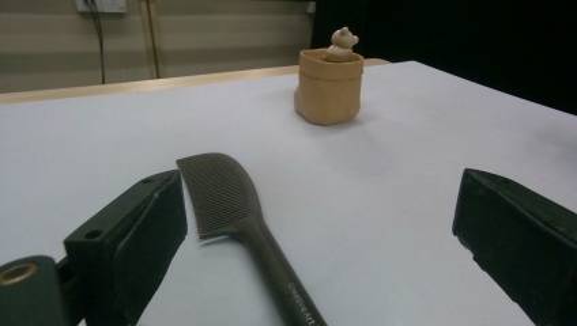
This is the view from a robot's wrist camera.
If a flashlight at the tan bag-shaped cup @ (327, 93) were aimed straight at the comb @ (217, 179), which way across the photo would its beam point, right or left?
left
Suppose a robot labels objects in order along a horizontal pass, and the comb @ (217, 179) gets a later label than the tan bag-shaped cup @ (327, 93). Did it start at the right or left?
right
